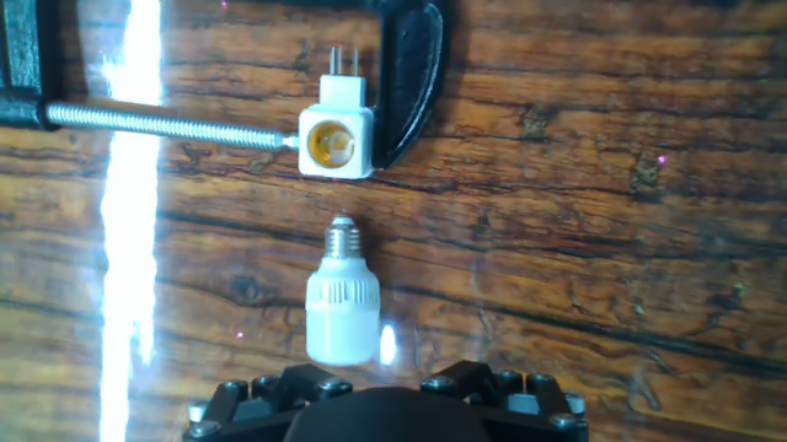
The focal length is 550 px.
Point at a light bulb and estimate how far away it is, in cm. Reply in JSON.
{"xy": [342, 286], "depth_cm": 35.4}
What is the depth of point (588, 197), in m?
0.37
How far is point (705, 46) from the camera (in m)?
0.34
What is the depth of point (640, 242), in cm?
37.1
